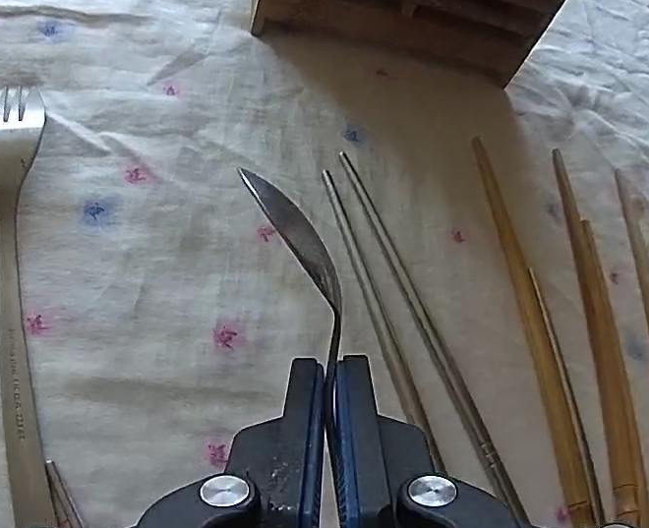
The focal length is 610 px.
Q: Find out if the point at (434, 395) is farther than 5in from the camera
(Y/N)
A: Y
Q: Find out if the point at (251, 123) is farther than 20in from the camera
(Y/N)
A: N
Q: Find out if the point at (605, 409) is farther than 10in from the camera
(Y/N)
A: N
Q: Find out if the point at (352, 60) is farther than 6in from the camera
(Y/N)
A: Y
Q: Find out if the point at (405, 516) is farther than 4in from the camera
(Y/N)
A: N
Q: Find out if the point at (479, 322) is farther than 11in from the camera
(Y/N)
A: N
